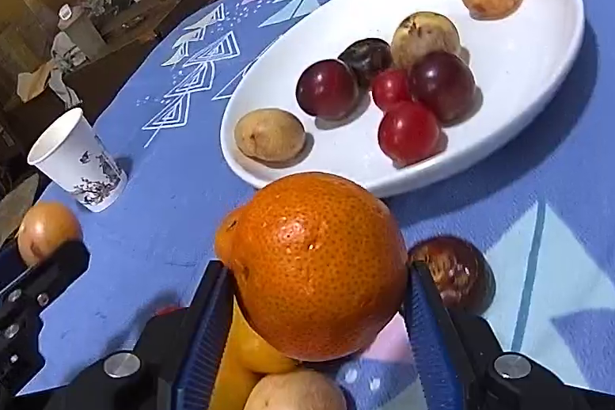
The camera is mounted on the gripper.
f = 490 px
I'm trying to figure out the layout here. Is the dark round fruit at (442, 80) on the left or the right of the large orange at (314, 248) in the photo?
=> right
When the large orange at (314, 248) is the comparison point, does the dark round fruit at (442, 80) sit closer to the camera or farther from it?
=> farther
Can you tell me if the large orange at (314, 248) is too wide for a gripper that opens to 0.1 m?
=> no
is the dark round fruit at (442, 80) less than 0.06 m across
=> yes
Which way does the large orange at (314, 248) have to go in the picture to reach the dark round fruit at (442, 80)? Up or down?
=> up
